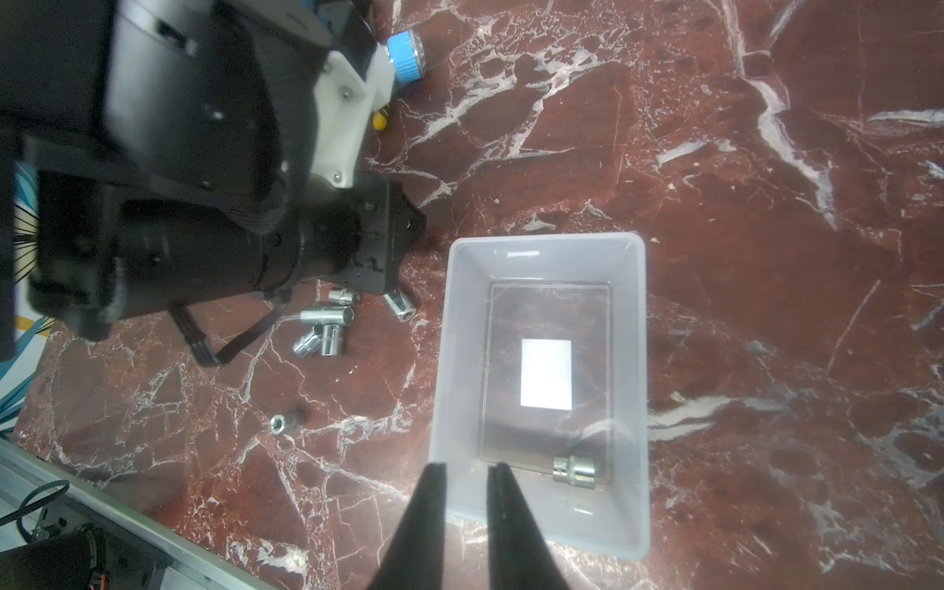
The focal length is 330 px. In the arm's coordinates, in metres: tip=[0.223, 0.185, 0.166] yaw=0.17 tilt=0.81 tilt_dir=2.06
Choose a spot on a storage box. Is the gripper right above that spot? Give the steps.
Storage box: pixel (640, 358)
Going straight down, the gripper lands at: (532, 431)
Error right in the image ≈ 0.063 m
Error up in the image ≈ 0.039 m
Image right, in the arm's axes = (cos(yaw), sin(yaw)) = (cos(0.17), sin(0.17)) = (0.986, 0.169)
Image up, in the arm's axes = (-sin(yaw), cos(yaw)) = (-0.169, 0.986)
Move = error right × image right + error up × image up = 0.063 × (0.986, 0.169) + 0.039 × (-0.169, 0.986) = (0.056, 0.049) m
Target = tip + move = (0.223, 0.185) + (0.056, 0.049) = (0.279, 0.234) m
Distance to move = √(0.056² + 0.049²) = 0.074 m
Lined up (within 0.02 m)? 0.074 ≥ 0.02, so no
